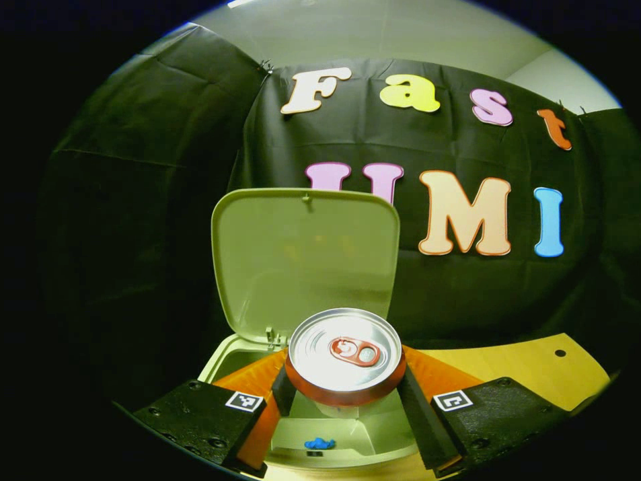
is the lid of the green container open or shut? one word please open
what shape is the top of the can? the top of the can is round.
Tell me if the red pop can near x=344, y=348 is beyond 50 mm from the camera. yes
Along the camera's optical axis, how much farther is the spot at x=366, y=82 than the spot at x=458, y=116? approximately 85 mm
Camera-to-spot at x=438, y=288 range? approximately 590 mm
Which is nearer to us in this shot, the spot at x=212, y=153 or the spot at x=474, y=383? the spot at x=474, y=383
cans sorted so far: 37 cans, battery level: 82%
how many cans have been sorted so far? 37 cans
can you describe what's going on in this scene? a gripper with orange and black fingers is holding a drink can over a green container. behind it, a dark cloth backdrop has colorful letters stuck on it, and there's a yellow surface underneath.
